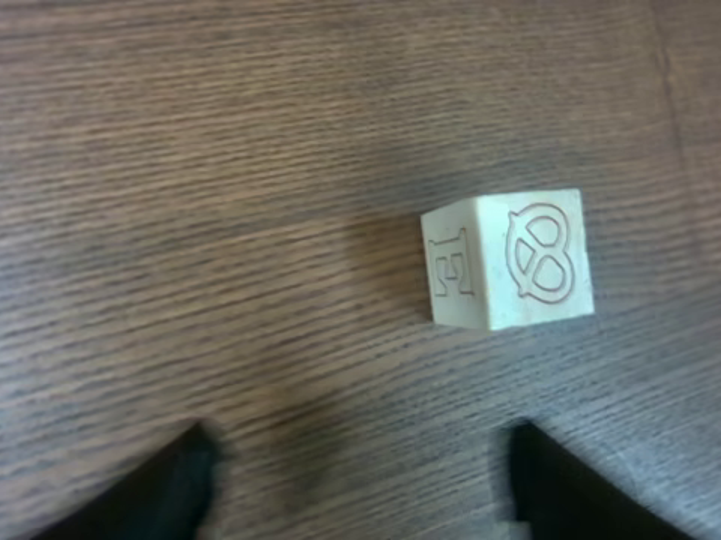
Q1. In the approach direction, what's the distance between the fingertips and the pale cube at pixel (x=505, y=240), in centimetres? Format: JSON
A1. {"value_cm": 3.1}

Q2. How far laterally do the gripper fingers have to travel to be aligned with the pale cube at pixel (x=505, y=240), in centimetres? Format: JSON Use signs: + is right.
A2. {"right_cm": 3.2}

